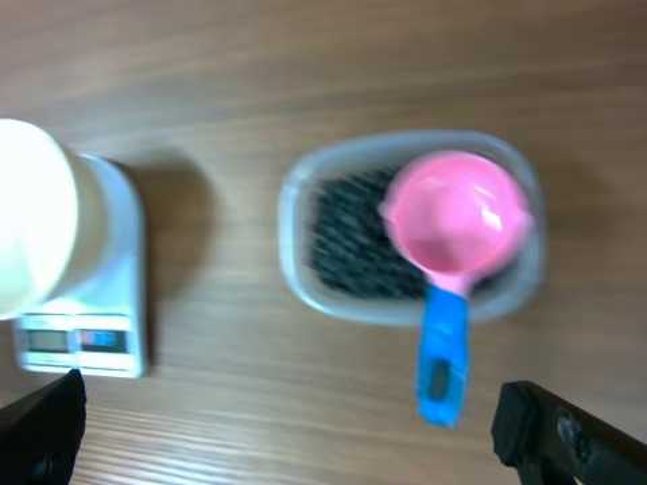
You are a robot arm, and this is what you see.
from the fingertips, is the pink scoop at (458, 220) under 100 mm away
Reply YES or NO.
NO

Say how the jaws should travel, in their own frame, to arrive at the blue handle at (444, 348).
right by 87 mm; down by 95 mm; forward by 140 mm

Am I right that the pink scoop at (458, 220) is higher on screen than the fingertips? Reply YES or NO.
YES

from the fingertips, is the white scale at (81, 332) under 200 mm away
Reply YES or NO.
NO

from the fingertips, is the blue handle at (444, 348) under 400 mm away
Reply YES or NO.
YES

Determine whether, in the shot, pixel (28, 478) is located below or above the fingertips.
below

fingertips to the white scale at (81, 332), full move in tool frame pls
left by 215 mm; down by 188 mm; forward by 280 mm

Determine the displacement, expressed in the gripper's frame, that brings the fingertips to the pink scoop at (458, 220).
right by 99 mm; down by 30 mm; forward by 182 mm

